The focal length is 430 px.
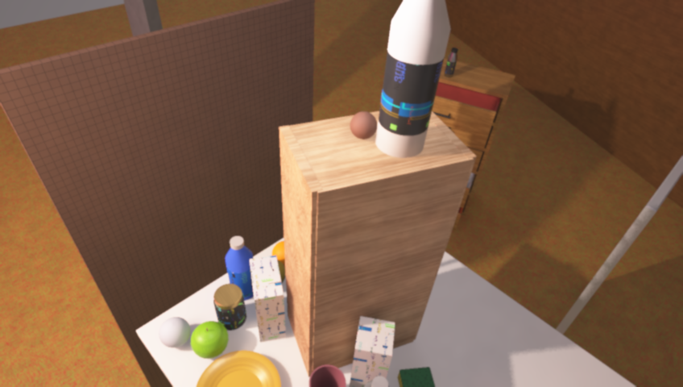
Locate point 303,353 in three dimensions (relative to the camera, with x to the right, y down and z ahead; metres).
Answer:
(-0.084, 0.351, 0.954)

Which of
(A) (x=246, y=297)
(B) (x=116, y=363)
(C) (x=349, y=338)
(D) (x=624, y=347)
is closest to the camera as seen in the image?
(C) (x=349, y=338)

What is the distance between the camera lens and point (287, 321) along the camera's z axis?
105.2 centimetres

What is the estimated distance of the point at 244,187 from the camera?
4.547 feet

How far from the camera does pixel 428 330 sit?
3.461 ft

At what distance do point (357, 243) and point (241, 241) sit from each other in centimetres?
38.5

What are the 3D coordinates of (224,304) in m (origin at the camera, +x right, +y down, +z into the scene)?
(-0.259, 0.244, 0.960)

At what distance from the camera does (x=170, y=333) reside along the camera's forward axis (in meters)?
0.945

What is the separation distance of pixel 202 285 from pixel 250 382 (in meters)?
0.632

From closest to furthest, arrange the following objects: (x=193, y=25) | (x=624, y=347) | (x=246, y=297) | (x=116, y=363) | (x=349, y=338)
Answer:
(x=349, y=338) → (x=193, y=25) → (x=246, y=297) → (x=116, y=363) → (x=624, y=347)

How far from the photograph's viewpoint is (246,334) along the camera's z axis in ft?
3.342

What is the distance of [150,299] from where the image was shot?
134.6 cm

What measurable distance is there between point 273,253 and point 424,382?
1.581ft

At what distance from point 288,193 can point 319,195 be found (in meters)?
0.157

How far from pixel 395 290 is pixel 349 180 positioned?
0.323m

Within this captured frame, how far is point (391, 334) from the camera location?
0.826 meters

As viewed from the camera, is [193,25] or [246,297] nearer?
[193,25]

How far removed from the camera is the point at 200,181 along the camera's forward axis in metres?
1.243

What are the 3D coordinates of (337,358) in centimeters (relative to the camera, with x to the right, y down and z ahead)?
(-0.8, 35.5, 93.8)

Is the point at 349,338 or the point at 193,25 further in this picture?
the point at 193,25

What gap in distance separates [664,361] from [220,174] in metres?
2.019

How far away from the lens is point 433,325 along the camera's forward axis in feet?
3.501

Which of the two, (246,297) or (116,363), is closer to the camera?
(246,297)
